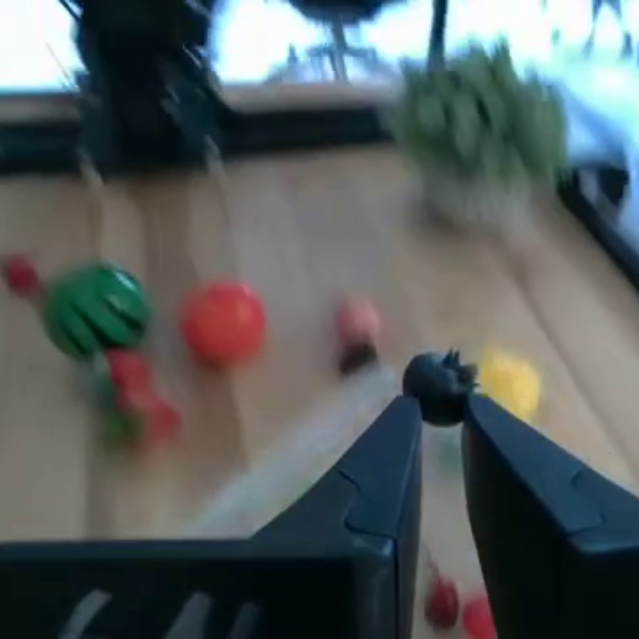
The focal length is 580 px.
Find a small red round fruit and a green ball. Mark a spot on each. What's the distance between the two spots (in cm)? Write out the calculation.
Small red round fruit: at (222, 309), depth ≈ 36.7 cm
Green ball: at (94, 311), depth ≈ 34.1 cm
Difference in the image plane ≈ 6.9 cm
Depth difference = 36.7 - 34.1 = 2.6 cm
Straight-line distance = √(difference in the image plane² + depth difference²) = √(6.9² + 2.6²) = 7.4 cm
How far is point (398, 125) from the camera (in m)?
0.456
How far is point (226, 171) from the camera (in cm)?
54.5
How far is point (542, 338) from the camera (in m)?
0.426
